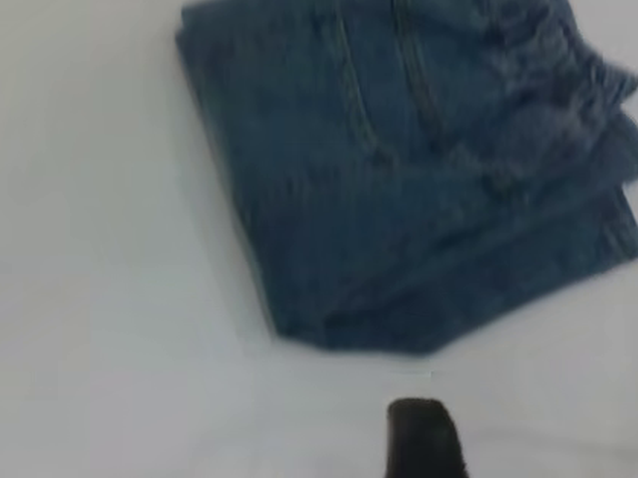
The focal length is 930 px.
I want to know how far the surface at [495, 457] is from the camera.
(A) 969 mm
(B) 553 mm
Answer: (B)
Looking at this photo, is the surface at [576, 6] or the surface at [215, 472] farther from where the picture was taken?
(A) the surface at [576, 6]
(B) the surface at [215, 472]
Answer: (A)
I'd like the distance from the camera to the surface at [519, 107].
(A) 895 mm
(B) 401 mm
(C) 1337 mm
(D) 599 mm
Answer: (D)
